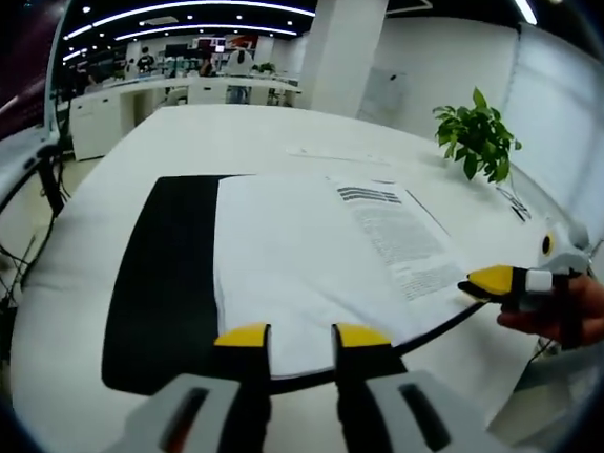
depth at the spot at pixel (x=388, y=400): 5 cm
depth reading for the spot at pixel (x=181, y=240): 23 cm
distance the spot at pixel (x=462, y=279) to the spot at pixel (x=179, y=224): 39 cm
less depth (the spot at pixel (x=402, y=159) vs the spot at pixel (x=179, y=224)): the spot at pixel (x=179, y=224)
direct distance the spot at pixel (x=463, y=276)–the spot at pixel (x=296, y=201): 27 cm
